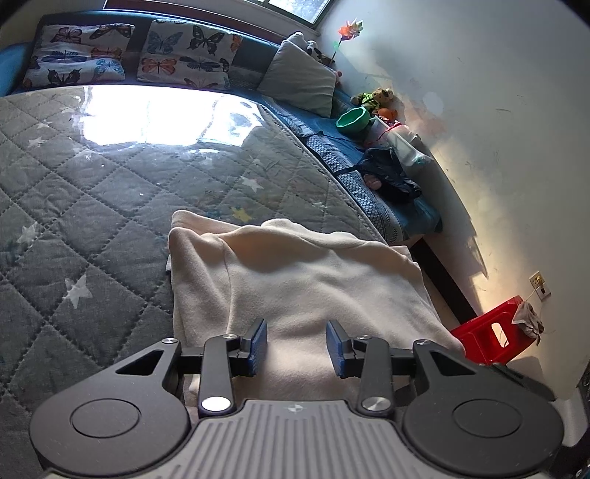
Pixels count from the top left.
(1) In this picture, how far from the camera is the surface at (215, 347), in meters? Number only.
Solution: 0.09
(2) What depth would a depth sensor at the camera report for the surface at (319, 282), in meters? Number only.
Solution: 0.22
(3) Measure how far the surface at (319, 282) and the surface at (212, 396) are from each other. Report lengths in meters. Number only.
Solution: 0.16
